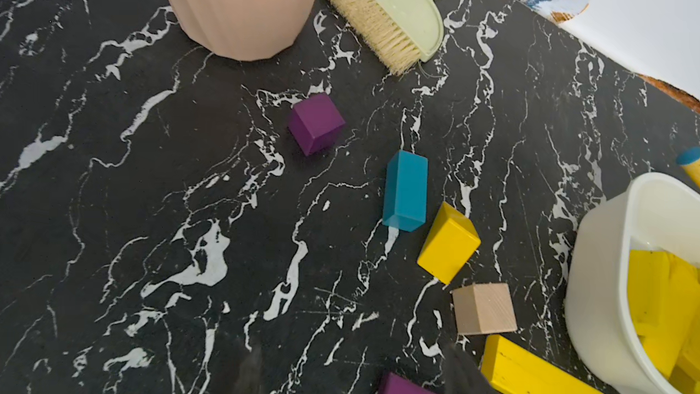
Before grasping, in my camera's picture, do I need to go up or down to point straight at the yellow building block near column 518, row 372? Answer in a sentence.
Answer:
Go down.
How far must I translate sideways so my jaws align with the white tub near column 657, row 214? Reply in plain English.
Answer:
26.4 cm to the right to line up with the white tub.
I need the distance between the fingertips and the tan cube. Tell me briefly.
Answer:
17.9 cm, roughly.
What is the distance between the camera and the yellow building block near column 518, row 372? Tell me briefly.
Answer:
Looks like 25.2 cm.
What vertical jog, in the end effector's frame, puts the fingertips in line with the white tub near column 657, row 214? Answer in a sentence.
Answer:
In the gripper's frame, the vertical correction needed to align with the white tub near column 657, row 214 is 9.6 cm down.
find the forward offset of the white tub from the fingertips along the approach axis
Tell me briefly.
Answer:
About 20.4 cm.
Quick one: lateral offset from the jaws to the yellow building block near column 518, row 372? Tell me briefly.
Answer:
About 11.2 cm to the right.
